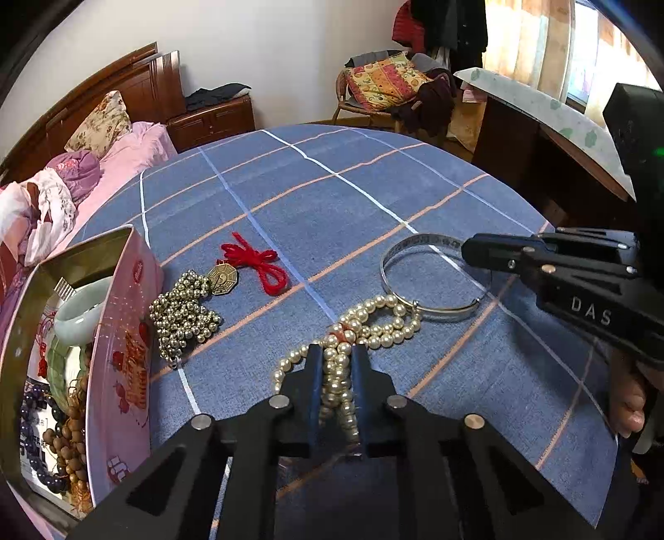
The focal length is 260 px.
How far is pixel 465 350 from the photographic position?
12.6cm

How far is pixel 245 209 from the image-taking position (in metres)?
0.200

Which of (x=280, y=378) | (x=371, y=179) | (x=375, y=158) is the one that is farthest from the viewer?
(x=375, y=158)

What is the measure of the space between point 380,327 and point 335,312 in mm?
27

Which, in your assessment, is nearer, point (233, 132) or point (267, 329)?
point (267, 329)

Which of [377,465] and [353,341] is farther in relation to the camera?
[353,341]

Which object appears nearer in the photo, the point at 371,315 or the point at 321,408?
the point at 321,408

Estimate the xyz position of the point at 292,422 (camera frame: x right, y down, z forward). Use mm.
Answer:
(-13, 41, 70)

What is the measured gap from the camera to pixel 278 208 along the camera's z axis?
0.653 ft

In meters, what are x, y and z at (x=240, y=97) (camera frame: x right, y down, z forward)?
(-0.573, -1.160, 1.169)

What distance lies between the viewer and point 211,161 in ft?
0.839

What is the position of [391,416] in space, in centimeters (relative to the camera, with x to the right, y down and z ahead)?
(1.8, 4.0, 7.1)

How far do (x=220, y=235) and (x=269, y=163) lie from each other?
0.369ft

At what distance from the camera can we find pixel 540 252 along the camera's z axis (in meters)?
0.097

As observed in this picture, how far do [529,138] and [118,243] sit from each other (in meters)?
1.210

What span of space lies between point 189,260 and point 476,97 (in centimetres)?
127.4

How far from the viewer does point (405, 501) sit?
0.044 meters

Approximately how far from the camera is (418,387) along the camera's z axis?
0.382 feet

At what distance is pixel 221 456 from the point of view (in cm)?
6.0

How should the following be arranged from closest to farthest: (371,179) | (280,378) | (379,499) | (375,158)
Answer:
(379,499)
(280,378)
(371,179)
(375,158)

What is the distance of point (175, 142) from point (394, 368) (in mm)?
1672

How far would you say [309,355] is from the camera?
4.19 inches

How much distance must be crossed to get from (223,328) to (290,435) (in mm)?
92
